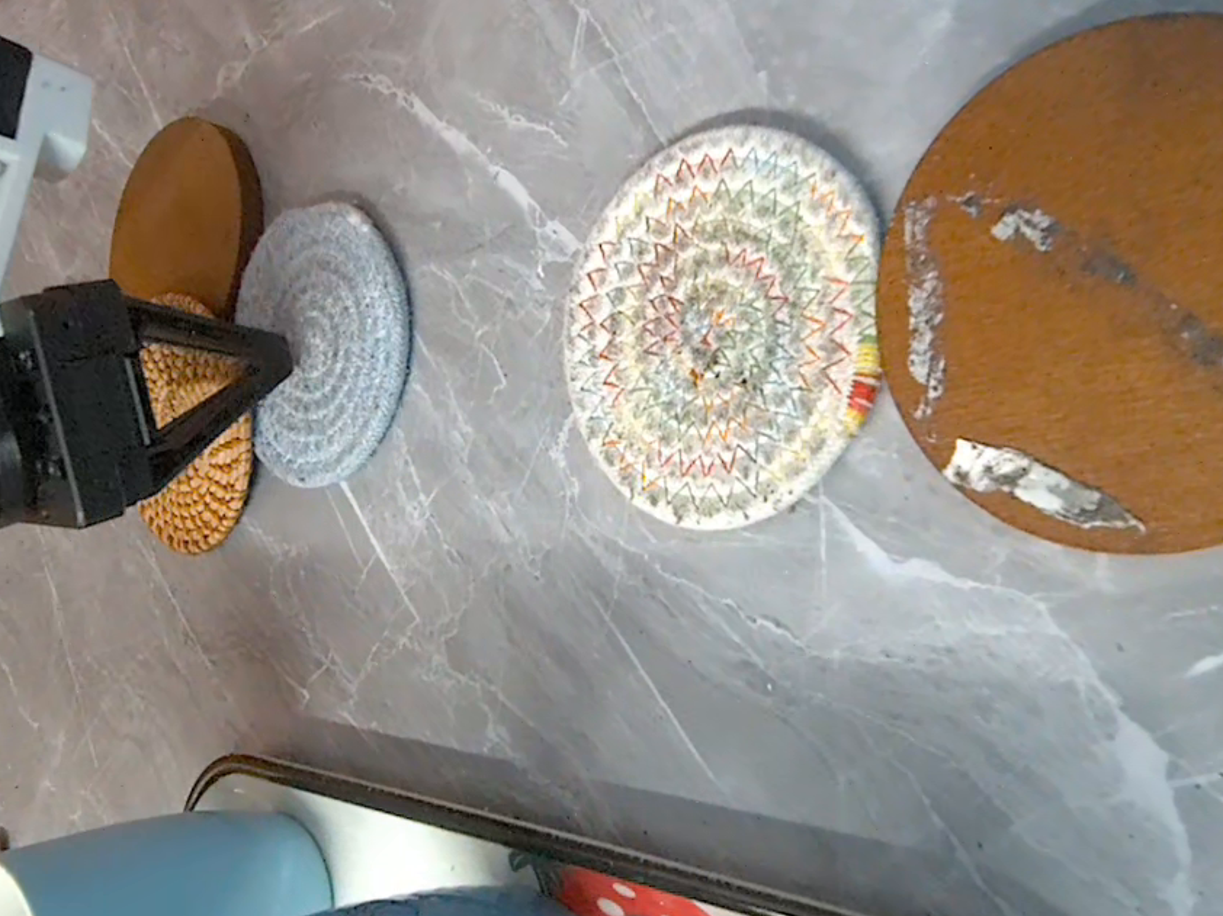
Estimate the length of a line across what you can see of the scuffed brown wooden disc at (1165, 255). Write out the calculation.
Actual span ≈ 10.7 cm
Opposite edges: (1165, 16), (1165, 552)
Apparent span = 552 − 16 = 536 px
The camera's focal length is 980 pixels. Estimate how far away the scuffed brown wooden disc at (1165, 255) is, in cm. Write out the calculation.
Depth = focal length × actual span ÷ apparent span = 980 × 10.7 ÷ 536 = 19.6 cm
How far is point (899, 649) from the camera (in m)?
0.246
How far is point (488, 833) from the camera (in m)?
0.299
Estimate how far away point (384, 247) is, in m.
0.365
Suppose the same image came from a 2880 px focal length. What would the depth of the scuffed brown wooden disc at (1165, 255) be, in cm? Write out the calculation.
Depth = focal length × actual span ÷ apparent span = 2880 × 10.7 ÷ 536 = 57.5 cm
